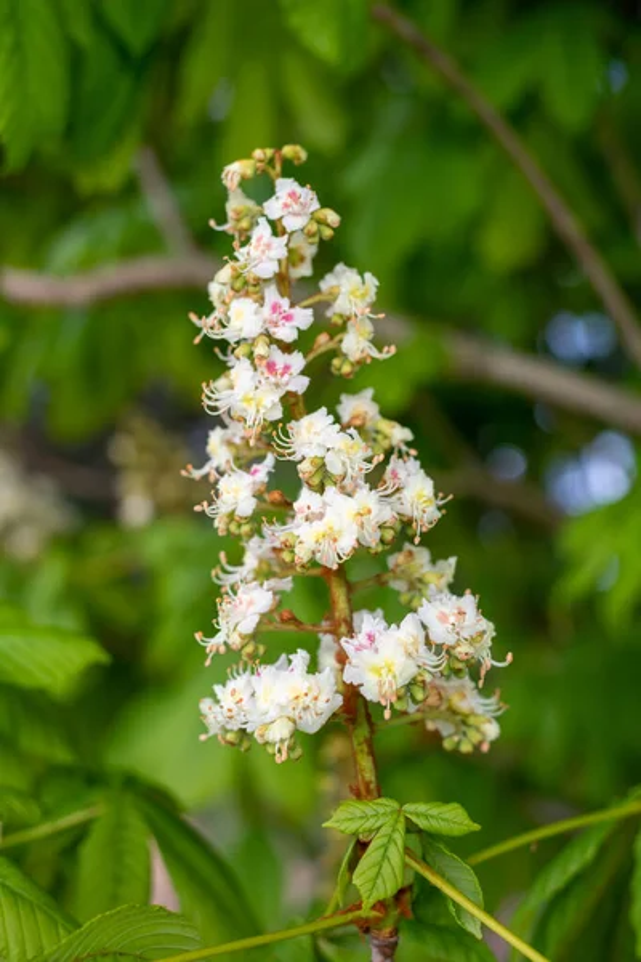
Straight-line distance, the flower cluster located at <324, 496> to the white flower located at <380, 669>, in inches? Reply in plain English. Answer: Straight-line distance, the flower cluster located at <324, 496> to the white flower located at <380, 669>: 2.3 in.
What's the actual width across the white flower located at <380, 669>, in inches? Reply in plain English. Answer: The white flower located at <380, 669> has a width of 0.9 in.
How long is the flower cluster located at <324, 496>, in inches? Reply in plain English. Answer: The estimated length of the flower cluster located at <324, 496> is 7.6 in.
